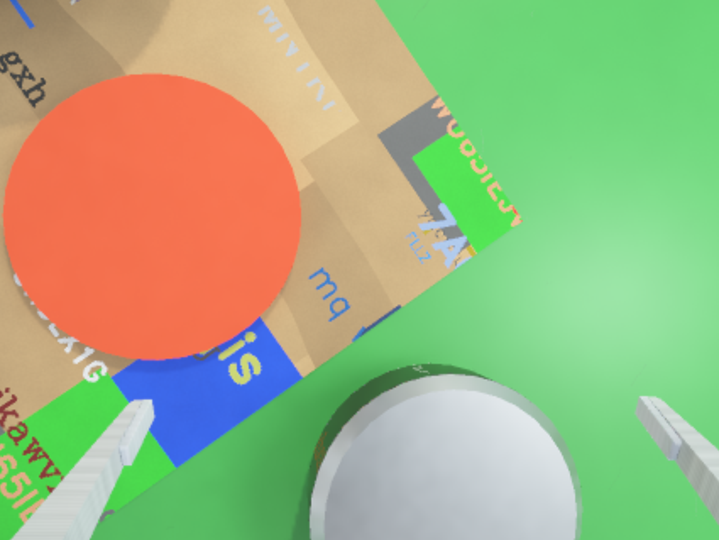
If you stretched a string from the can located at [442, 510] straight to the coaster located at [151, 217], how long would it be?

13.1 centimetres.

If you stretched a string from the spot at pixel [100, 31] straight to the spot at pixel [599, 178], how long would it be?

18.5 centimetres.

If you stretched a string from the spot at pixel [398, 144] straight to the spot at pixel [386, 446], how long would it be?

10.4 centimetres.

